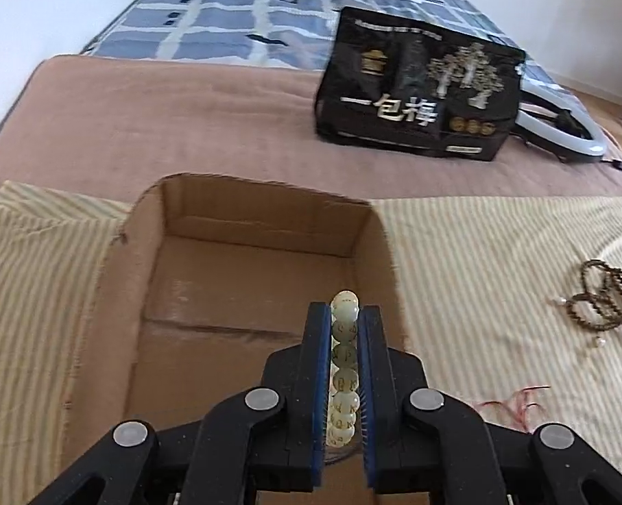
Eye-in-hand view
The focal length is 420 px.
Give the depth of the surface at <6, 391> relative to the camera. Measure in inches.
~8.6 in
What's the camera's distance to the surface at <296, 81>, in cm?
~54.0 cm
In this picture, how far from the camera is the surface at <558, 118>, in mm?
~608 mm
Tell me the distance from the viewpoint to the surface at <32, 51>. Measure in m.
~0.427 m
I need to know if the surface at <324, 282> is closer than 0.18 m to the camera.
No
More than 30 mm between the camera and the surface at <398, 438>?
Yes
